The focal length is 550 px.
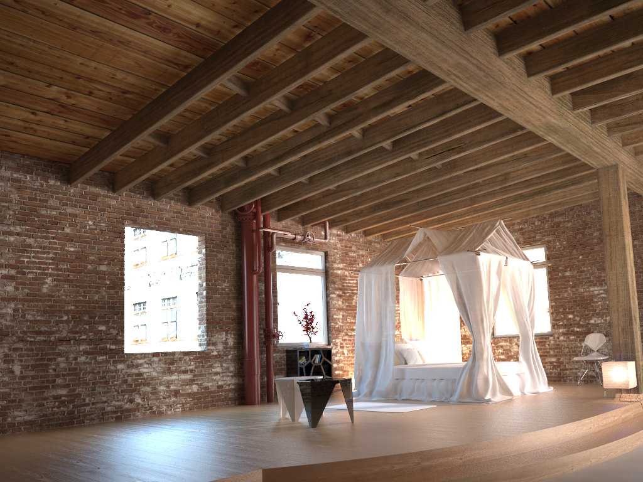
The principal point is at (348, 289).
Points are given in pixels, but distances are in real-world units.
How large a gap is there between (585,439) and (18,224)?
6.85 metres

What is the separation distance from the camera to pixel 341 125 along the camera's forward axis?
20.8 feet

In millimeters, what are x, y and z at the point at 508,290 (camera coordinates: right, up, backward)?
(2688, -34, -9315)

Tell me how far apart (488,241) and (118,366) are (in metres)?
5.88

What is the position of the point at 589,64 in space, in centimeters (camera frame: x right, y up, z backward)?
(244, 228, -563)

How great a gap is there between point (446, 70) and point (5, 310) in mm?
5623

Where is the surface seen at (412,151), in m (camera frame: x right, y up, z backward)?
(0.80, 1.77, -7.12)

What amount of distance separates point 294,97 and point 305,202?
3411 mm

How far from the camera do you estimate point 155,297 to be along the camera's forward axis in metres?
31.0

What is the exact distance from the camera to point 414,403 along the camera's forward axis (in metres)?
7.80

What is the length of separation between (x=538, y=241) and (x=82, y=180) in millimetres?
8071

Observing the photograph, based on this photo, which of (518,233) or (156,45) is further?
(518,233)

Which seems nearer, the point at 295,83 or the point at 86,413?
the point at 295,83

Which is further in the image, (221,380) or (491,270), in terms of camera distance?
(221,380)

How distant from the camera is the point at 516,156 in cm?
803

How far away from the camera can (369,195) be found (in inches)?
360

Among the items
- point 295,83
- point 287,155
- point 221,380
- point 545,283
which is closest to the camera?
point 295,83

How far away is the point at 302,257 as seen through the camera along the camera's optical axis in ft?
33.7

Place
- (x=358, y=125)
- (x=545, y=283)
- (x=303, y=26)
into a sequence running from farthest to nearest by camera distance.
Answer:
(x=545, y=283)
(x=358, y=125)
(x=303, y=26)

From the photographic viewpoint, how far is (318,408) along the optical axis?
5.86m

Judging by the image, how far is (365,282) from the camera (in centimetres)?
909

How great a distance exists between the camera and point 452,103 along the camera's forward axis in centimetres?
604

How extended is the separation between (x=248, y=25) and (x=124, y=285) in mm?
4295
